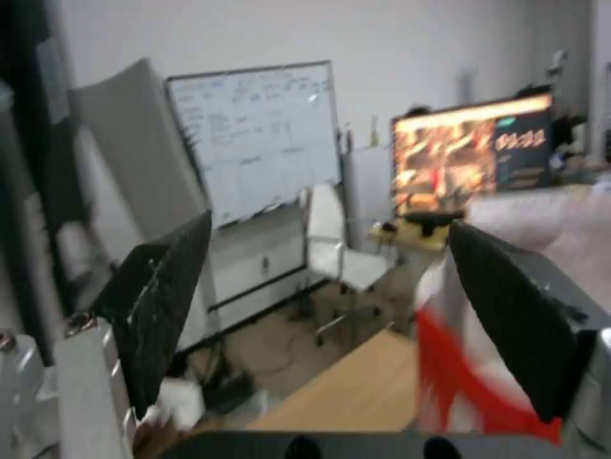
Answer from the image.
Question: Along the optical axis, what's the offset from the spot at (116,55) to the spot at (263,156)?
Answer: The range offset of the spot at (263,156) beyond the spot at (116,55) is 0.62 m.

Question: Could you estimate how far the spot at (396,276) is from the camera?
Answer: The spot at (396,276) has a depth from the camera of 3.31 m.

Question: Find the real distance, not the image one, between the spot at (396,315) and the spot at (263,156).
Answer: The estimated distance from the spot at (263,156) to the spot at (396,315) is 1.62 m.

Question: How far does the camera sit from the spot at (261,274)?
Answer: In this image, the depth of the spot at (261,274) is roughly 3.12 m.

